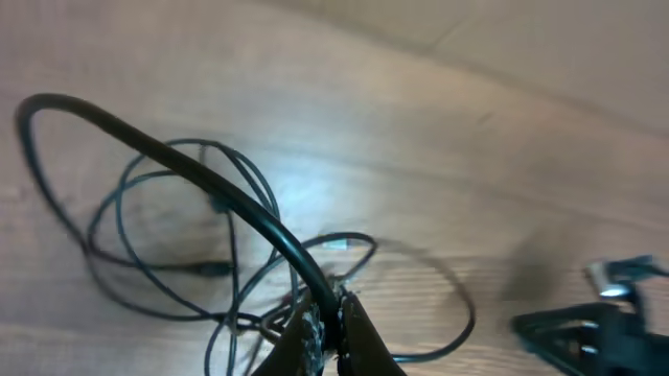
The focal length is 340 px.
Q1. If I'm looking through this camera, how far away is the spot at (389, 277)? Roughly is fine.
A1. Approx. 42 cm

Q2. I want to know how far the spot at (618, 21) is from the camera. Roughly is fine.
A2. Approx. 38 cm

Q3. Which is the closer of the two, the spot at (470, 292) or the spot at (25, 283)?
A3. The spot at (25, 283)

Q4. i need the depth for the spot at (36, 20)
Roughly is fine.
A4. Approx. 32 cm

Q5. How far is the spot at (134, 191) from where the picture was taken? Roughly is fine.
A5. Approx. 34 cm

Q6. Looking at this photo, what's the depth of the spot at (115, 192)? Roughly is fine.
A6. Approx. 33 cm

